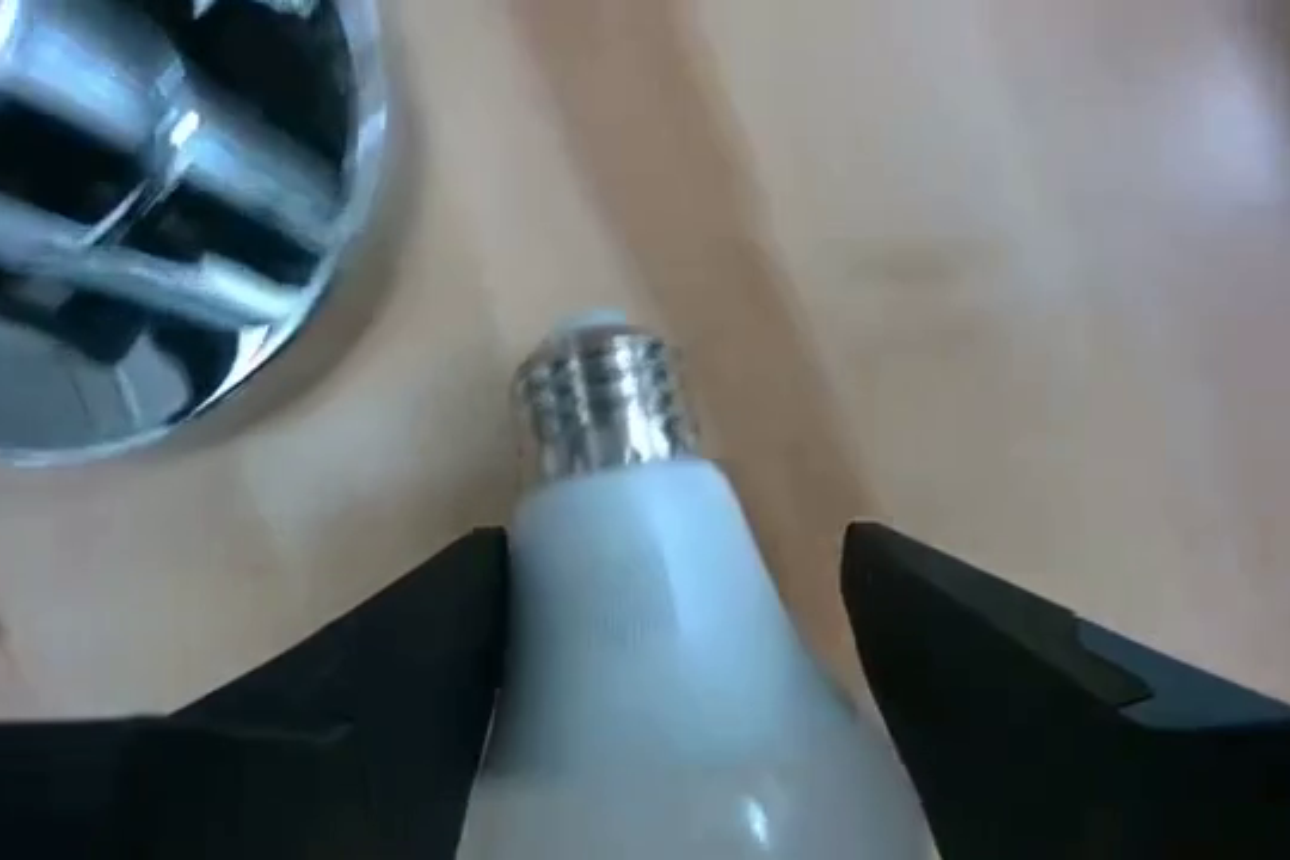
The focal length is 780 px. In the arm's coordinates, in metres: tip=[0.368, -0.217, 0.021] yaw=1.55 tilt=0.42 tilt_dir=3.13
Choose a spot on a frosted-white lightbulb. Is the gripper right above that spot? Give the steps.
Frosted-white lightbulb: at (627, 624)
Going straight down, the gripper lands at: (697, 558)
Error right in the image ≈ -0.010 m
Error up in the image ≈ -0.006 m
Image right, in the arm's axes = (cos(yaw), sin(yaw)) = (cos(1.55), sin(1.55)) = (0.021, 1.000)
Image up, in the arm's axes = (-sin(yaw), cos(yaw)) = (-1.000, 0.021)
Move = error right × image right + error up × image up = -0.010 × (0.021, 1.000) + (-0.006) × (-1.000, 0.021) = (0.006, -0.010) m
Target = tip + move = (0.368, -0.217) + (0.006, -0.010) = (0.374, -0.227) m
Length of the move = √(0.006² + (-0.010)²) = 0.012 m
Lined up (within 0.02 m)? 0.012 < 0.02, so yes
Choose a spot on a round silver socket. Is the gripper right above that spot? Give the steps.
Round silver socket: at (125, 216)
Going straight down, the gripper lands at: (697, 558)
Error right in the image ≈ -0.084 m
Error up in the image ≈ 0.049 m
Image right, in the arm's axes = (cos(yaw), sin(yaw)) = (cos(1.55), sin(1.55)) = (0.021, 1.000)
Image up, in the arm's axes = (-sin(yaw), cos(yaw)) = (-1.000, 0.021)
Move = error right × image right + error up × image up = -0.084 × (0.021, 1.000) + 0.049 × (-1.000, 0.021) = (-0.051, -0.083) m
Target = tip + move = (0.368, -0.217) + (-0.051, -0.083) = (0.317, -0.300) m
Length of the move = √((-0.051)² + (-0.083)²) = 0.097 m
Lined up (within 0.02 m)? 0.097 ≥ 0.02, so no
